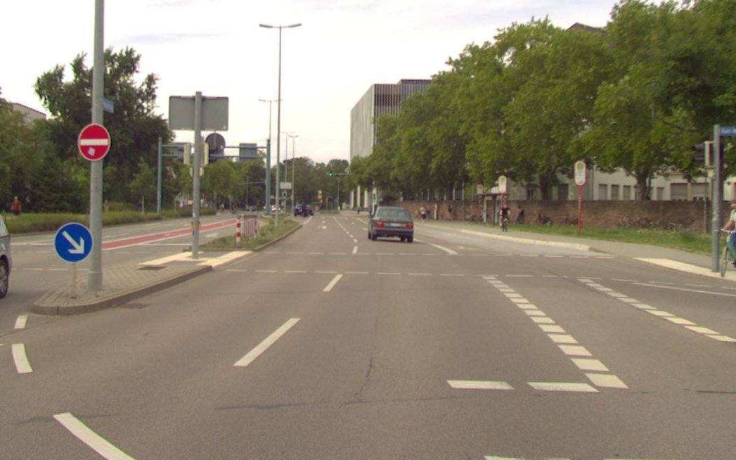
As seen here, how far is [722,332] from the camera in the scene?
29.6 ft

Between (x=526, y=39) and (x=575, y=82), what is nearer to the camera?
(x=575, y=82)

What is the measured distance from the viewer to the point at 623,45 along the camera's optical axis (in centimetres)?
5397

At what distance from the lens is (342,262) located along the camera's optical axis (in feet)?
61.8

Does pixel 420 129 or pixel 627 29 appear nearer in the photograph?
pixel 627 29

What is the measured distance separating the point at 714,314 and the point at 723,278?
7338 mm

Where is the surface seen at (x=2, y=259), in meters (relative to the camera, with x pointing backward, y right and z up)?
(-10.93, -6.07, -0.50)

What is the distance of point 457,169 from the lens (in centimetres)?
8020

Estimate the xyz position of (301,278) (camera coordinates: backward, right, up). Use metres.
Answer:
(-14.35, -1.39, -0.97)

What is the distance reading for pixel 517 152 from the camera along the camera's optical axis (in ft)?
208

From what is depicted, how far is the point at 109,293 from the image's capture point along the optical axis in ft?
34.2

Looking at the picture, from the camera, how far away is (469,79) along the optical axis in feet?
211

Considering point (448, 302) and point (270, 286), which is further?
point (270, 286)

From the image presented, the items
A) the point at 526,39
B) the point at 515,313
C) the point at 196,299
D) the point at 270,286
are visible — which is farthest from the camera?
the point at 526,39

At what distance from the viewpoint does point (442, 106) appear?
73152 mm

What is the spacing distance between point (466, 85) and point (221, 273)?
6138 cm

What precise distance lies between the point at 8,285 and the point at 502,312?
805cm

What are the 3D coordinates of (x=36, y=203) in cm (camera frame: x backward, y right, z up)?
(-6488, -3247, 240)

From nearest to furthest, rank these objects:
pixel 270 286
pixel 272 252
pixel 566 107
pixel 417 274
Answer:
pixel 270 286, pixel 417 274, pixel 272 252, pixel 566 107

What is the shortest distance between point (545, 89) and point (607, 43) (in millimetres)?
5550

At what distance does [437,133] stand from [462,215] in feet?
40.3

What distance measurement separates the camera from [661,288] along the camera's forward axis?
1426 centimetres

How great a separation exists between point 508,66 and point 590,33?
1888 cm
